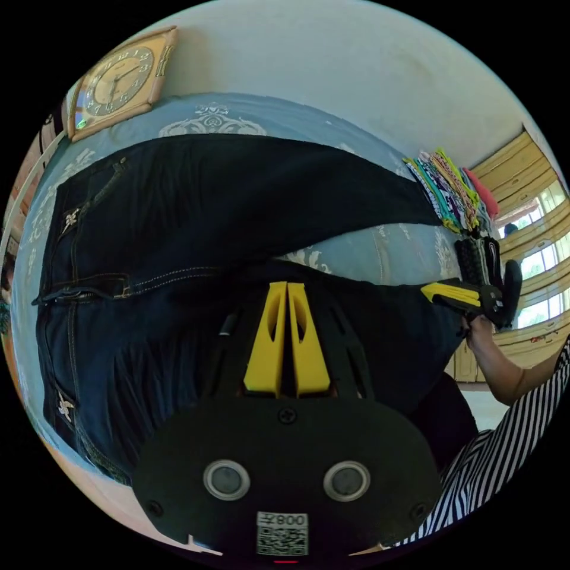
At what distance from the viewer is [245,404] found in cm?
4.9

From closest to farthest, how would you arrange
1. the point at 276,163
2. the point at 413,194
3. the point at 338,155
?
the point at 276,163 → the point at 338,155 → the point at 413,194

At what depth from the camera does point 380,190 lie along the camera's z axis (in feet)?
1.074

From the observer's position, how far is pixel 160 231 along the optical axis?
0.498ft

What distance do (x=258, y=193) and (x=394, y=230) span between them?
0.292 m

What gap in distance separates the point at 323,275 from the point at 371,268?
0.103 m

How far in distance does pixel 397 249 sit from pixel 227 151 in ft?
1.190

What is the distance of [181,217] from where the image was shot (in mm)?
165

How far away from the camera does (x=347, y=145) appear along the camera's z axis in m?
0.348

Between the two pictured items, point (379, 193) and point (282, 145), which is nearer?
point (282, 145)

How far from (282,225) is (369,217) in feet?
0.618

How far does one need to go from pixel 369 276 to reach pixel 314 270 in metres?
0.103

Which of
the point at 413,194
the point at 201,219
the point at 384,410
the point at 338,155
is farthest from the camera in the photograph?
the point at 413,194

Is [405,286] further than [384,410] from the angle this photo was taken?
Yes

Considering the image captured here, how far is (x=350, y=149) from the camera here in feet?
1.125

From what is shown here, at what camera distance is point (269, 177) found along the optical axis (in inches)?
8.56

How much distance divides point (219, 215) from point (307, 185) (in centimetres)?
15.2

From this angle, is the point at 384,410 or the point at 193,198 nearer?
the point at 384,410

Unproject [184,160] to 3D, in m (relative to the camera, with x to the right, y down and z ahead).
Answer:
(-0.151, -0.192, 0.175)

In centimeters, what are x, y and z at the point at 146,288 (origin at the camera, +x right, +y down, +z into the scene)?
(-14.6, -0.1, 13.8)

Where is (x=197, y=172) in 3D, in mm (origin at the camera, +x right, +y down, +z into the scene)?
(-126, -164, 181)

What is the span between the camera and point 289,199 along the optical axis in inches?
8.73

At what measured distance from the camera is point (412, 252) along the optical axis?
1.030 feet
